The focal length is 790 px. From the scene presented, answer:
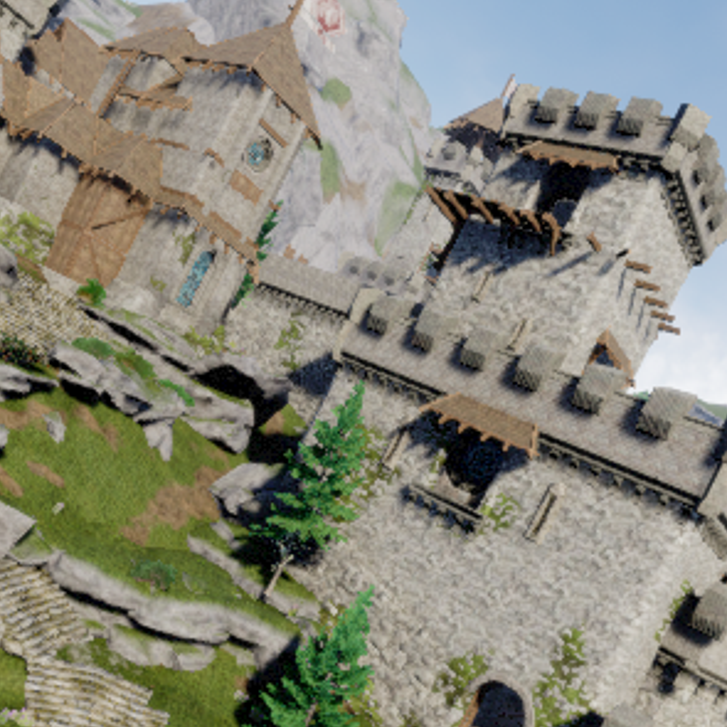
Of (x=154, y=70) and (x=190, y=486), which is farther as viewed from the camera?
(x=154, y=70)

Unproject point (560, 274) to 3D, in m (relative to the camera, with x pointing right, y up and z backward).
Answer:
(10.58, 4.36, -43.60)

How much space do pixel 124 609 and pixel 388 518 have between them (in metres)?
13.1

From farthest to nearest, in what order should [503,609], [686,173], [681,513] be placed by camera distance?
[686,173]
[503,609]
[681,513]

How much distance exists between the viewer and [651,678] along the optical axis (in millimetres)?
32701

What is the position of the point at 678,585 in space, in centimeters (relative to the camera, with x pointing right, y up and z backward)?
(1304, -925, -3142)

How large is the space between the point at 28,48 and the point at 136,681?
2197 inches

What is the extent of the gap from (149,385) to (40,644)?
719 inches

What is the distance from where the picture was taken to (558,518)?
3290 centimetres

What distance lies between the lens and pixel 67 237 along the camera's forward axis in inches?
1898

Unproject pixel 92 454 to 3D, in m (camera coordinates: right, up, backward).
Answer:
(-12.42, -4.39, -35.99)

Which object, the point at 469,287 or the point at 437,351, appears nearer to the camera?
the point at 437,351

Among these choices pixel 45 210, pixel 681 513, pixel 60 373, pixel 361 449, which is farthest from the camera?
pixel 45 210

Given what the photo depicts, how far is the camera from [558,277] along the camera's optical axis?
43.6m

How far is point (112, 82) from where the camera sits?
57.4m

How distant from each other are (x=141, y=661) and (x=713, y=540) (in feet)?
79.0

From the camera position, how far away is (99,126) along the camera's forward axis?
51.0 meters

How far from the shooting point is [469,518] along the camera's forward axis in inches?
1358

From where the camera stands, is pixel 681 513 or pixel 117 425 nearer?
pixel 681 513

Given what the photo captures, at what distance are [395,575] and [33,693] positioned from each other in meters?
16.9

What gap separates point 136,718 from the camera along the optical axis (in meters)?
25.6

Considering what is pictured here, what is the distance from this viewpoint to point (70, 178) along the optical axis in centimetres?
4914

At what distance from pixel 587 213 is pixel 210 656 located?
98.7 feet
